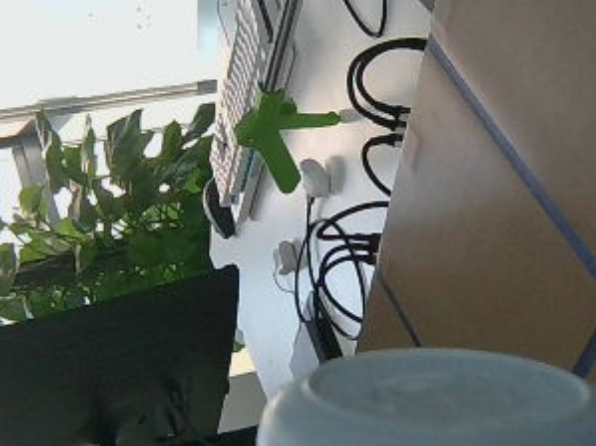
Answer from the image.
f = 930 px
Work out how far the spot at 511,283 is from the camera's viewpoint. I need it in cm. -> 58.9 cm
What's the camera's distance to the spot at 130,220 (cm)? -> 308.3 cm
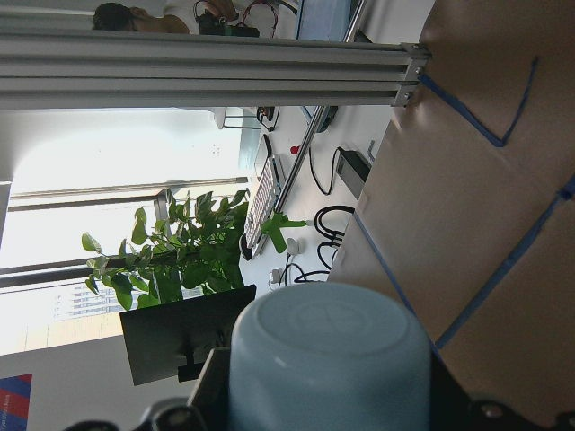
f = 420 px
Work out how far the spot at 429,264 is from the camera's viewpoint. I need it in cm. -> 50.2 cm
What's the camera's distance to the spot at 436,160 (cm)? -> 47.1 cm
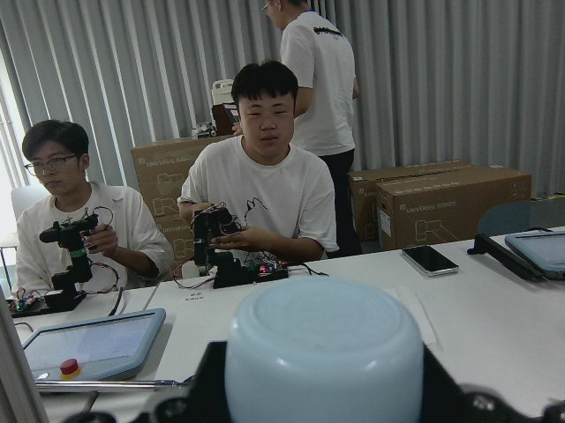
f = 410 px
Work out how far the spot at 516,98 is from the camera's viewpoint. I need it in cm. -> 331.2 cm
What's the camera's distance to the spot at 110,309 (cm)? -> 101.6 cm
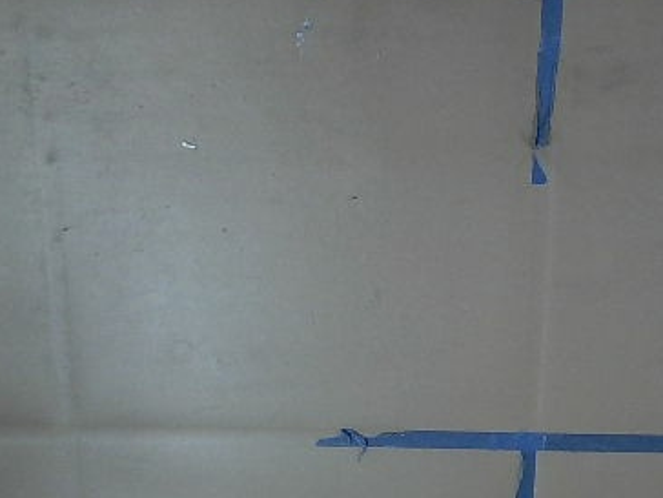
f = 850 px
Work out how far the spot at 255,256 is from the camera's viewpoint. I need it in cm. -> 43.9 cm
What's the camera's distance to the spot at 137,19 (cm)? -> 42.0 cm
